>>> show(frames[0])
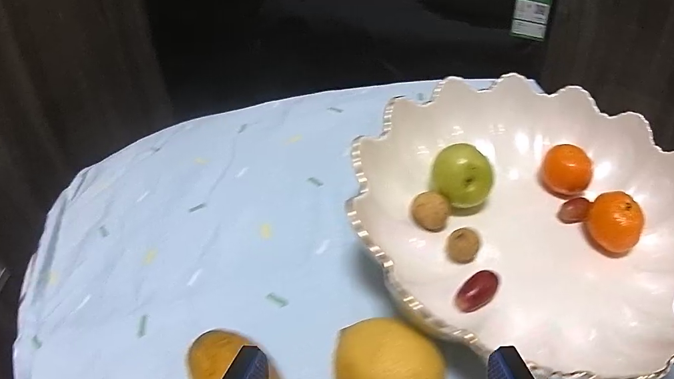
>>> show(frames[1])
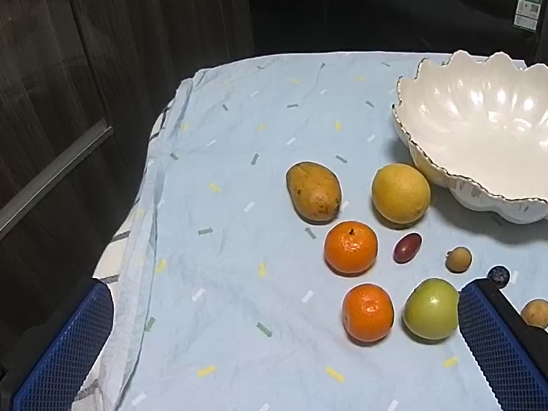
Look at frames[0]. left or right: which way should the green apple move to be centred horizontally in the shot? left
